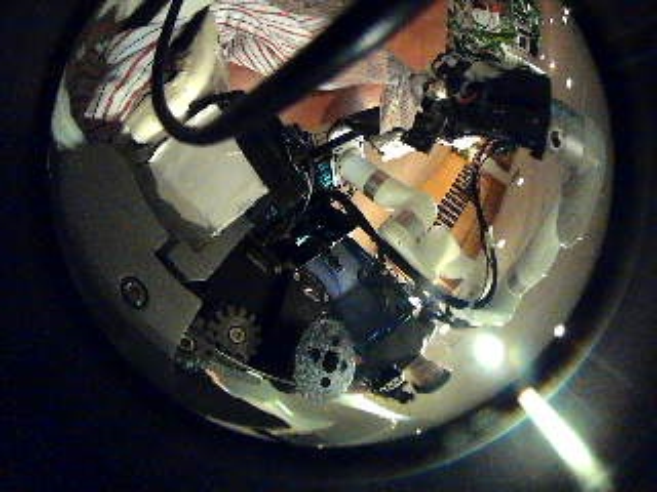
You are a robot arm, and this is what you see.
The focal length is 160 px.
Question: Estimate the true distance between the surface at (444, 183) and the surface at (448, 197). I need it in centimetres.
Answer: 50

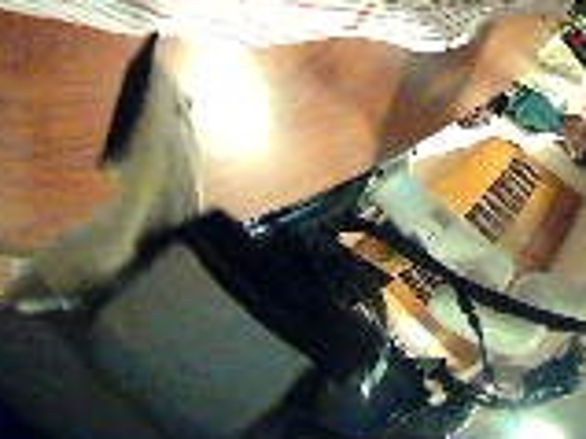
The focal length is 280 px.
Question: Estimate the true distance between the surface at (234, 83) and the surface at (407, 182). I need it in centimetres.
Answer: 48

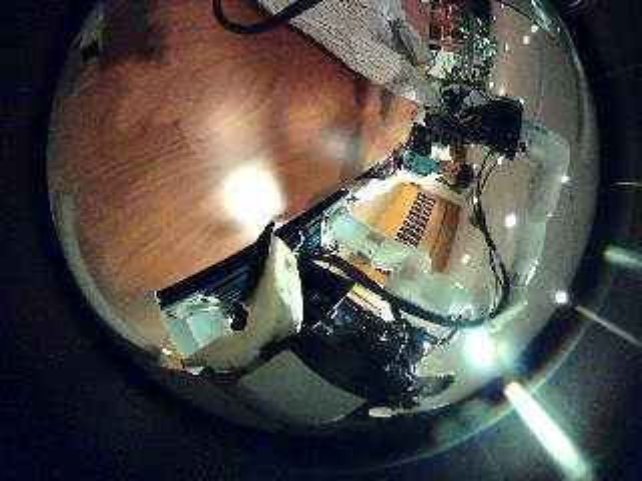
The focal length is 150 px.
Question: Estimate the true distance between the surface at (460, 135) and the surface at (293, 217). I need it in centimetres.
Answer: 32

